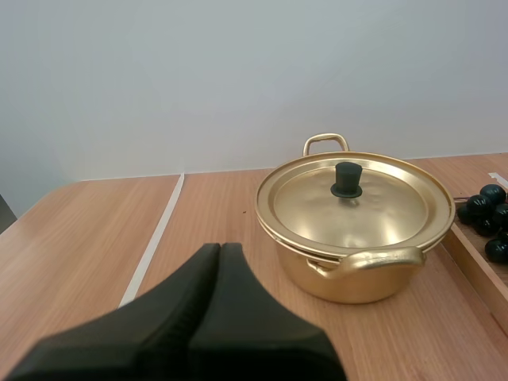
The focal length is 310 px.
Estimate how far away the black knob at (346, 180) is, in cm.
27.5
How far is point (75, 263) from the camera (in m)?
0.342
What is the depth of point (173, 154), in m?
0.495
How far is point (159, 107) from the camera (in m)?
0.454
